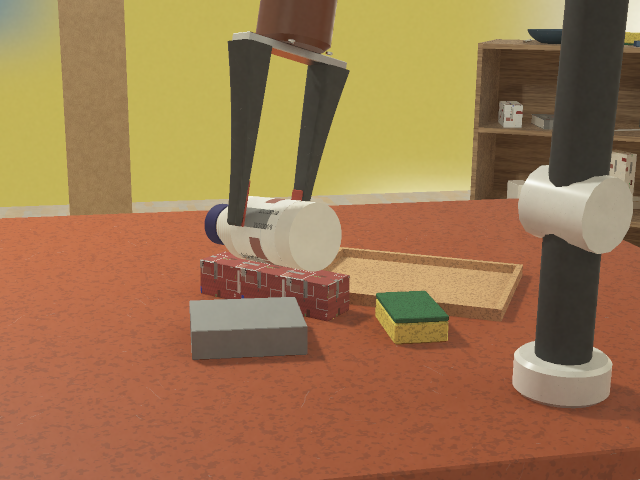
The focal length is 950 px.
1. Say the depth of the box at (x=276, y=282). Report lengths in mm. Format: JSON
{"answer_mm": 1089}
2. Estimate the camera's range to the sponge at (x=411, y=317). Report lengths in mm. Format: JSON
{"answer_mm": 990}
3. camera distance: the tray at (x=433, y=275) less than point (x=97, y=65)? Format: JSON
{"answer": true}
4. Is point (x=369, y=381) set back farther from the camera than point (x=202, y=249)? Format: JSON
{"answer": false}
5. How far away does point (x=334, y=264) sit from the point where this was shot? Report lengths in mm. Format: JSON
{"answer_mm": 1276}
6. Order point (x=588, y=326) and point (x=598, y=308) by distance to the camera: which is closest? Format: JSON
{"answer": "point (x=588, y=326)"}
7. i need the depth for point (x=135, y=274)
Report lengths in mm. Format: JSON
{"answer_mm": 1231}
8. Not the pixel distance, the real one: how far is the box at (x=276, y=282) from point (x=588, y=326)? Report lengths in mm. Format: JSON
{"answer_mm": 378}
